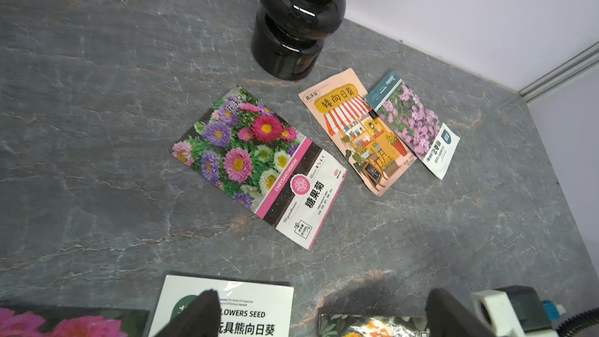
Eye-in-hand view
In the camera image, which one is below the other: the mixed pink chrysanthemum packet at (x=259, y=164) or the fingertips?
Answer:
the fingertips
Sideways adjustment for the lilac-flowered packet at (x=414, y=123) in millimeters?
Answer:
160 mm right
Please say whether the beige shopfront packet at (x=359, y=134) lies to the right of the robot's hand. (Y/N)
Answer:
Y
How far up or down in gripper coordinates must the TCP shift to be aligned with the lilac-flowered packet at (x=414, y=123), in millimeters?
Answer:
32 mm down
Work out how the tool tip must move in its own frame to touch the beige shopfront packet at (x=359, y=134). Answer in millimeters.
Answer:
58 mm right, 28 mm down, 267 mm forward
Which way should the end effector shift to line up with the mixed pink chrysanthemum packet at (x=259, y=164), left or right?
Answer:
left
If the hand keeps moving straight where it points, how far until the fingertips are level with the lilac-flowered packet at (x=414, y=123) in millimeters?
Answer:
328 mm
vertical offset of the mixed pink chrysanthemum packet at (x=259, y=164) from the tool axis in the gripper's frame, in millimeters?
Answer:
32 mm down
